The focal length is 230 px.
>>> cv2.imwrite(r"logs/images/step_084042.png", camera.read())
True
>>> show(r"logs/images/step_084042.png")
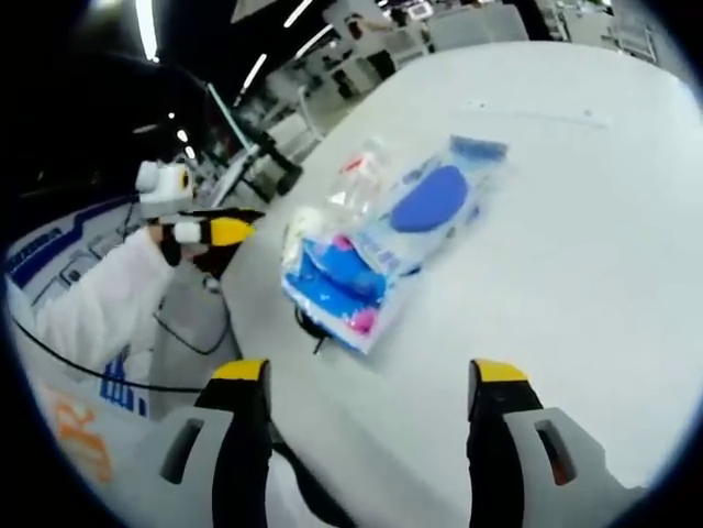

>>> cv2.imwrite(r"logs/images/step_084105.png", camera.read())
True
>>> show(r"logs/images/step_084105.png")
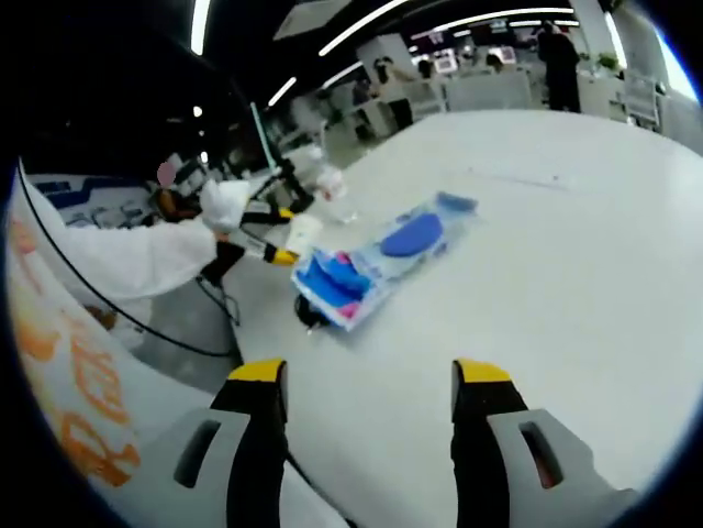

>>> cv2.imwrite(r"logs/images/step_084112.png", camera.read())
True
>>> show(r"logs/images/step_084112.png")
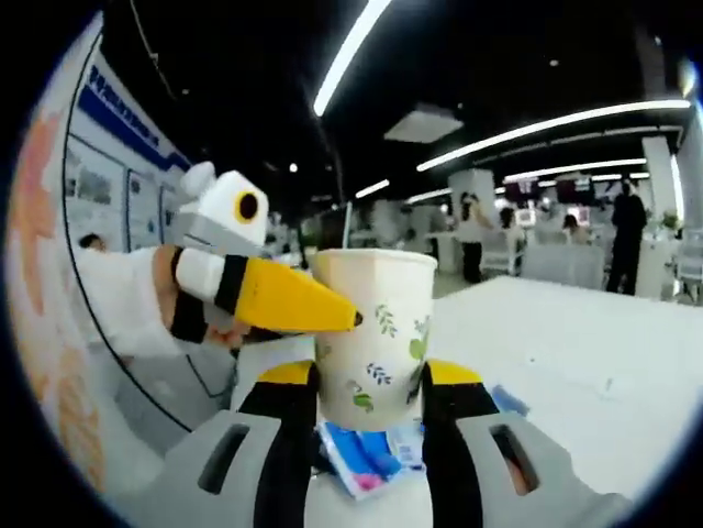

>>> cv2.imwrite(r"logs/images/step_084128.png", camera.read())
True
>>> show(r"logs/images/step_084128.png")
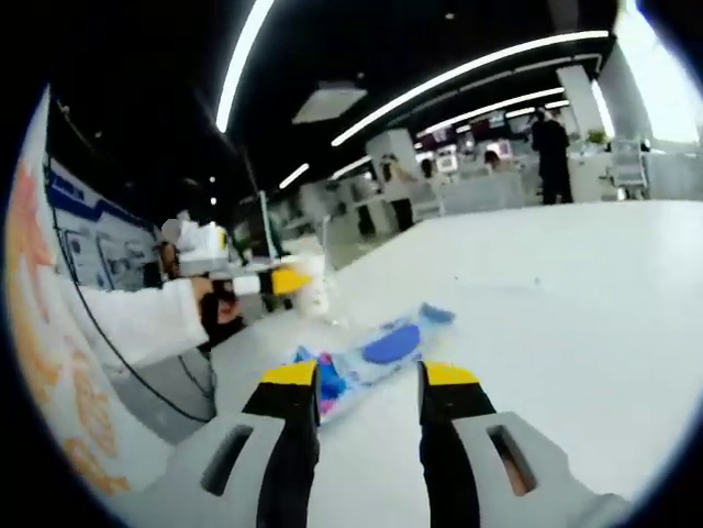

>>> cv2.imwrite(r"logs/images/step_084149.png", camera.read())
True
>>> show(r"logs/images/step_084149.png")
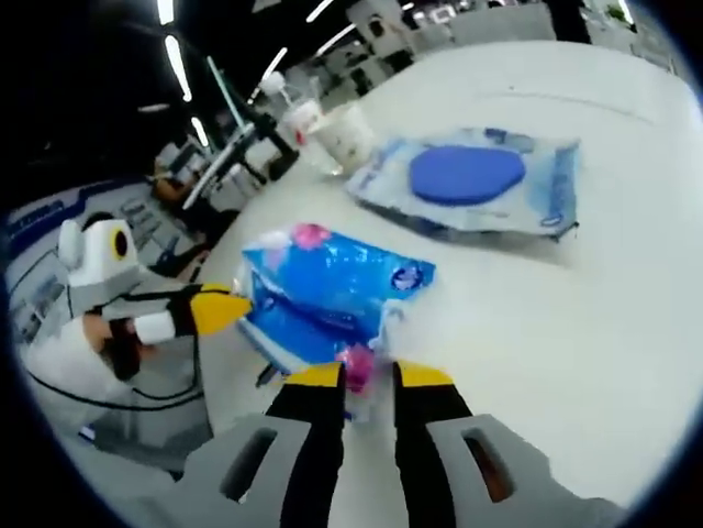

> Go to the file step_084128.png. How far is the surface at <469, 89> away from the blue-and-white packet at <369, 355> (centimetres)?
572.9 centimetres
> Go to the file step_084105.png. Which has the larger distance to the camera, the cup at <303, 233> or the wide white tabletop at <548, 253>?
the cup
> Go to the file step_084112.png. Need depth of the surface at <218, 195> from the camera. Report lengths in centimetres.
13.9 centimetres
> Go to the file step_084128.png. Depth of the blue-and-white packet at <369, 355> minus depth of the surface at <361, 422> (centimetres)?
11.3 centimetres
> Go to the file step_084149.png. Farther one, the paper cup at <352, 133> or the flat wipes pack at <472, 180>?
the paper cup
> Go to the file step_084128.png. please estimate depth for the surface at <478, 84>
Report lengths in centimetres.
352.3 centimetres
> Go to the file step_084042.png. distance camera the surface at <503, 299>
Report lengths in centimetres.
16.9 centimetres
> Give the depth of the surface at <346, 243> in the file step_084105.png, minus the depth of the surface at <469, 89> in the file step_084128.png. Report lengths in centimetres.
-336.0 centimetres
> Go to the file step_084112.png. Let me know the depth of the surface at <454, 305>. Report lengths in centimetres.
77.9 centimetres
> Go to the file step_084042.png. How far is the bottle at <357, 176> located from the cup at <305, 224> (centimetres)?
10.0 centimetres
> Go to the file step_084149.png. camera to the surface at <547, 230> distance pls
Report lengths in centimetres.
9.6 centimetres
